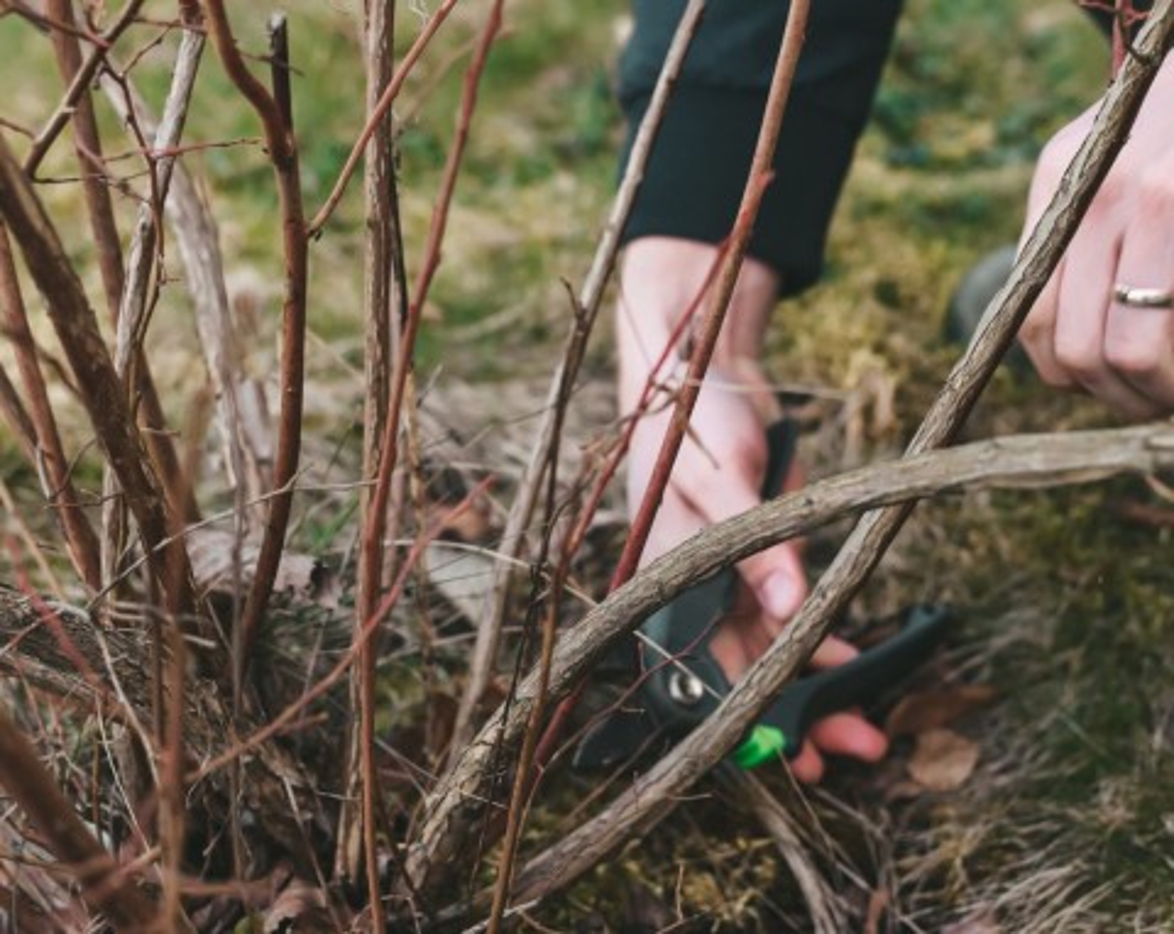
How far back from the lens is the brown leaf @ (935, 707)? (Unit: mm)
912 millimetres or so.
